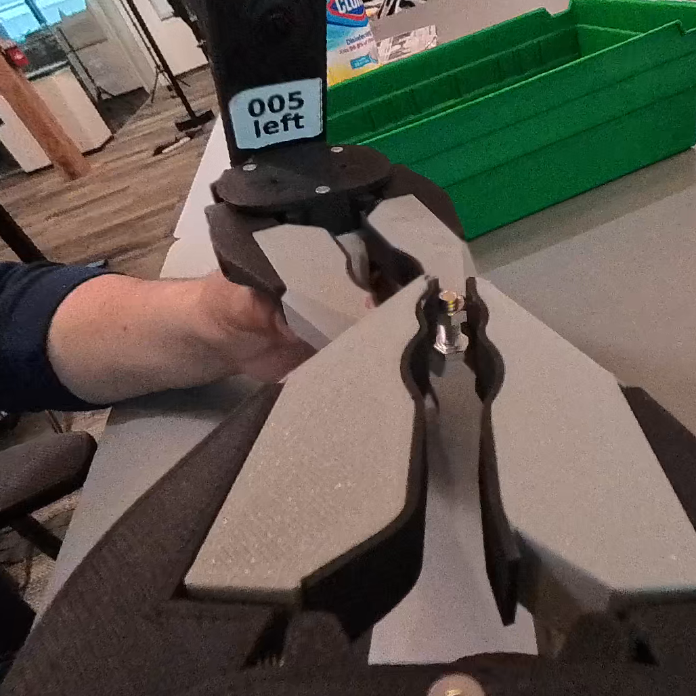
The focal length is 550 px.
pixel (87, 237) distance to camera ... 364 cm
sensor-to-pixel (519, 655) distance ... 18 cm
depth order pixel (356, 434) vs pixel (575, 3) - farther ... pixel (575, 3)
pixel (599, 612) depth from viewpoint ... 6 cm
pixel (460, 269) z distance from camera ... 18 cm
